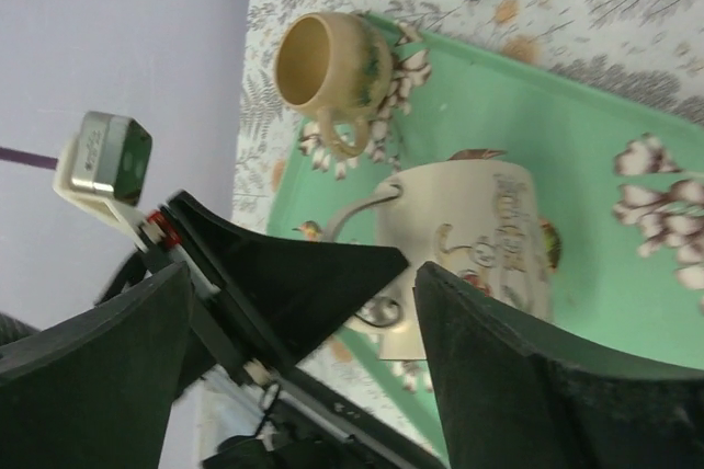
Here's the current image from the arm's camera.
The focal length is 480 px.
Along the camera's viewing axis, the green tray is 29 cm out.
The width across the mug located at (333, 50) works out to 11 cm.
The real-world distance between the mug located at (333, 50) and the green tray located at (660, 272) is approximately 28 cm.
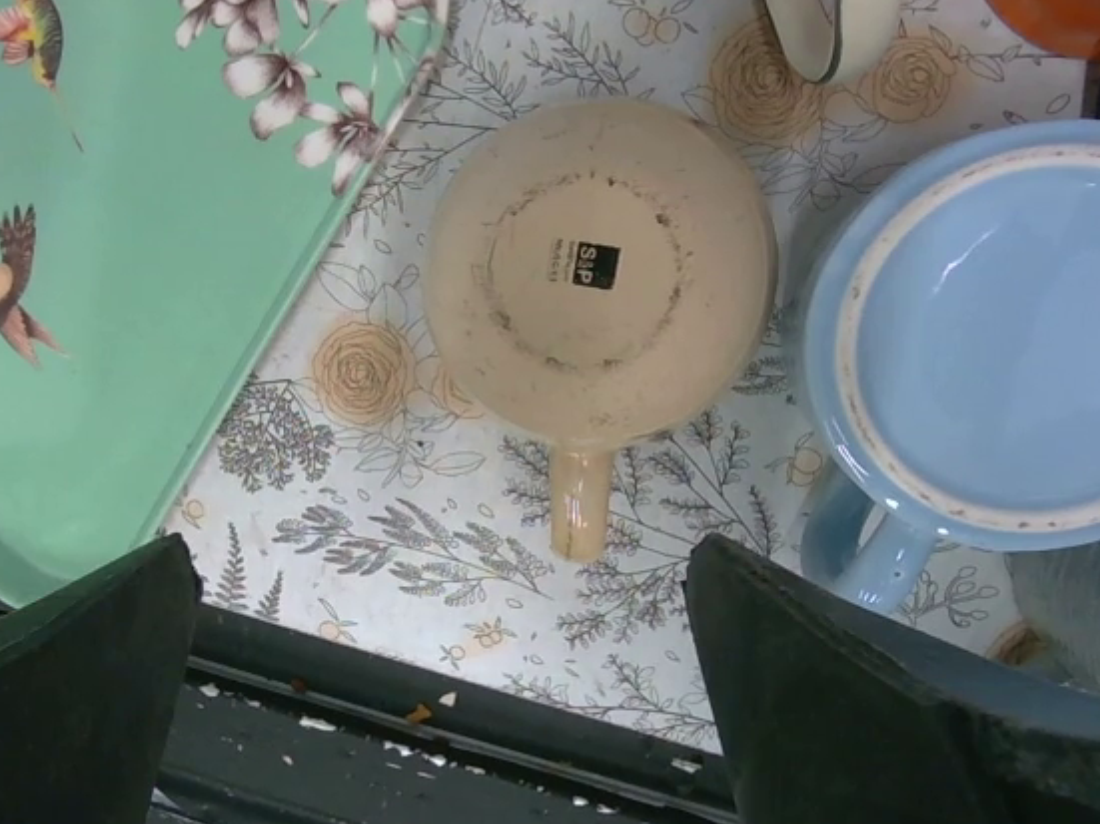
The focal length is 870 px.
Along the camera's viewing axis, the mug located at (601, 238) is 21 cm out.
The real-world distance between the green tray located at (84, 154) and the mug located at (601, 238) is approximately 22 cm.
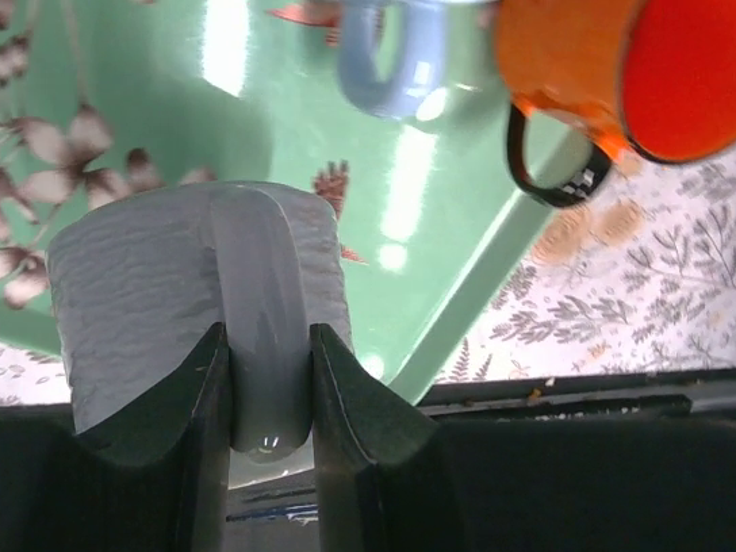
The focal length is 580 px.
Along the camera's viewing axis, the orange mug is 27 cm out.
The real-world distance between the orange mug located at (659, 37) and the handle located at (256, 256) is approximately 25 cm.
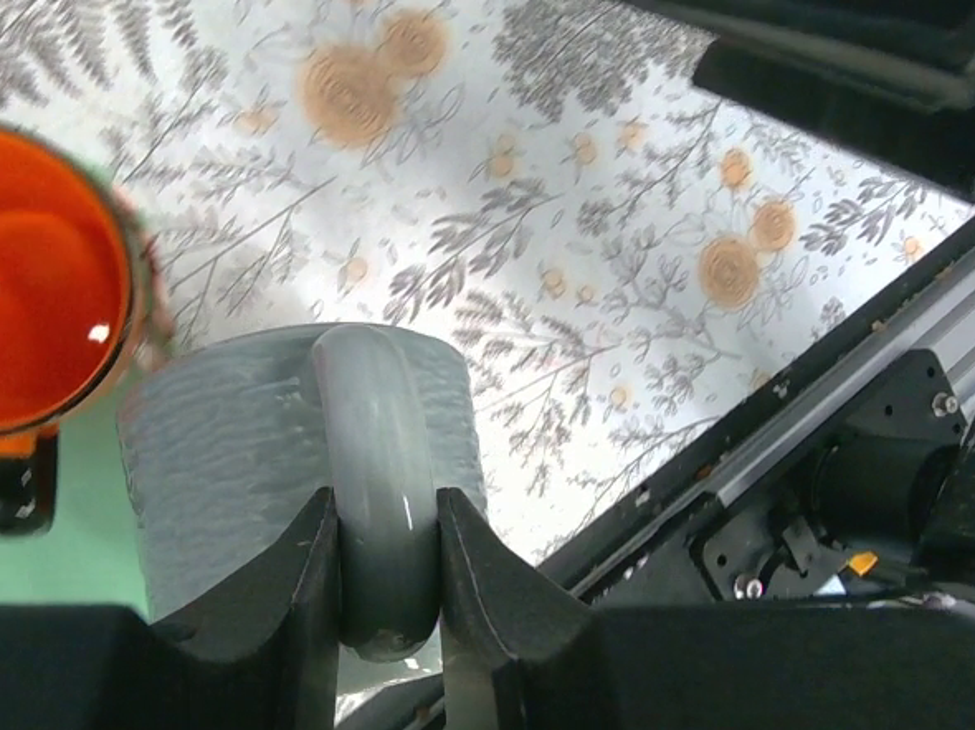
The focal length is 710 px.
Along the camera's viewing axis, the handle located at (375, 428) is 13 cm out.
